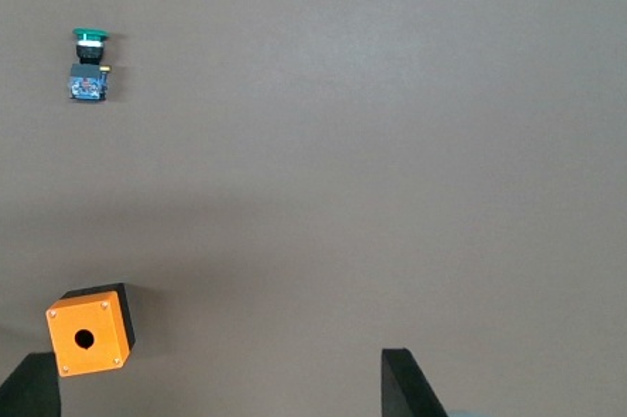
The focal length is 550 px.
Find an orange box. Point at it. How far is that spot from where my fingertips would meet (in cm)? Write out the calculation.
Where the fingertips would meet: at (220, 359), depth ~ 16.4 cm
Orange box: at (91, 328), depth ~ 60.0 cm
Ahead = object depth - fingertip depth = 60.0 - 16.4 = 43.6 cm
Right of the fingertips ~ -17.1 cm
Down from the fingertips ~ 12.5 cm
Straight-line distance = sqrt(ahead**2 + right**2 + down**2) = sqrt(43.6**2 + (-17.1)**2 + 12.5**2) = 48.5 cm
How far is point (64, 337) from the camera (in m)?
0.602
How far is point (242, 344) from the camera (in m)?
0.662
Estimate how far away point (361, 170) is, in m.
0.637
